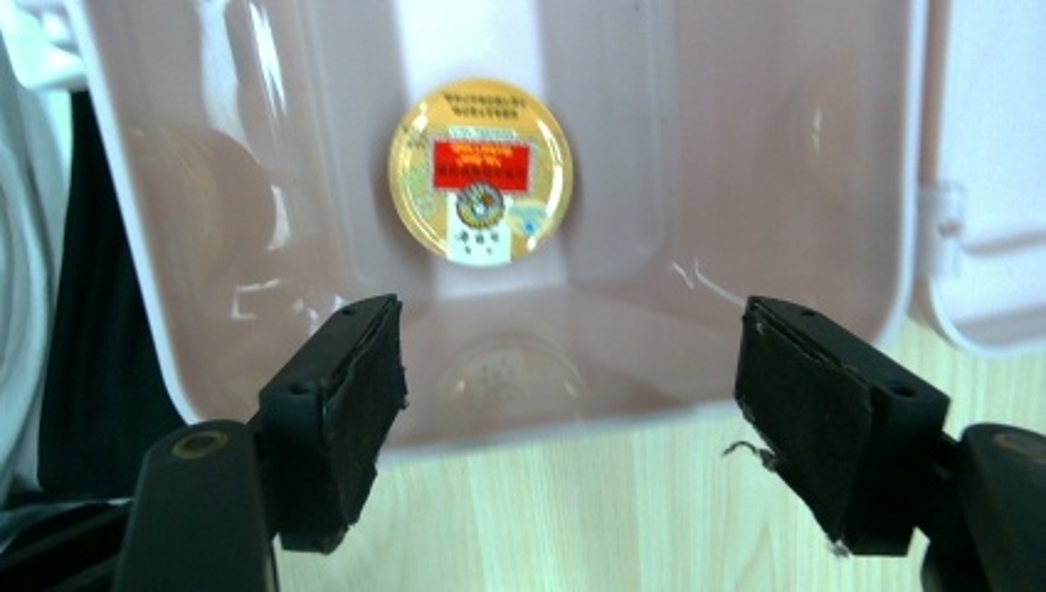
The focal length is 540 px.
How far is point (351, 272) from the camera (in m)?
0.23
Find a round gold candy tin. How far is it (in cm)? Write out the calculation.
Position in the image: (482, 166)
Opposite edges: (481, 80), (481, 265)
Size in the image = 265 - 80 = 185 px
Physical size ≈ 6.8 cm
Depth = focal length × physical size / size in the image = 540 × 6.8 / 185 = 19.8 cm
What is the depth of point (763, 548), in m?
0.28
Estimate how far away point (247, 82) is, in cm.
21.0
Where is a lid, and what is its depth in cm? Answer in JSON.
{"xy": [983, 176], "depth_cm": 15.3}
